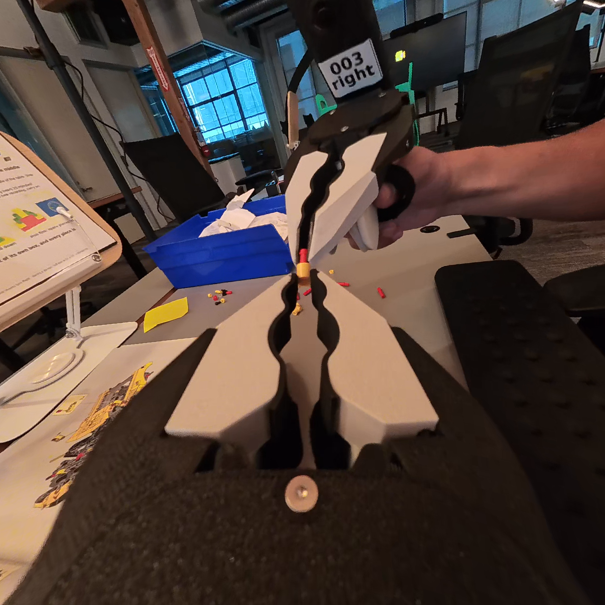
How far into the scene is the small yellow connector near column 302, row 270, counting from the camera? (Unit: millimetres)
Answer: Looking through the camera, the small yellow connector near column 302, row 270 is about 144 mm away.
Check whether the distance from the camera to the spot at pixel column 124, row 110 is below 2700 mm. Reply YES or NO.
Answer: NO
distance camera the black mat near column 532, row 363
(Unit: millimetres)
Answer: In camera coordinates, the black mat near column 532, row 363 has a depth of 218 mm.
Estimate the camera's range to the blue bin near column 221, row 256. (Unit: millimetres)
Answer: From the viewpoint of this photo, the blue bin near column 221, row 256 is 520 mm away.
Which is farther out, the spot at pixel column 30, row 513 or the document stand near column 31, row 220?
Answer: Of the pair the spot at pixel column 30, row 513 and the document stand near column 31, row 220, the one farther out is the document stand near column 31, row 220.
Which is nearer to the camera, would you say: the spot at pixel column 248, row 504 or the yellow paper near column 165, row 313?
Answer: Measured from the camera, the closer of the spot at pixel column 248, row 504 and the yellow paper near column 165, row 313 is the spot at pixel column 248, row 504.
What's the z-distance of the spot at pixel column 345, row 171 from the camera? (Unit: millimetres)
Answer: Relative to the camera, the spot at pixel column 345, row 171 sits at a depth of 167 mm.
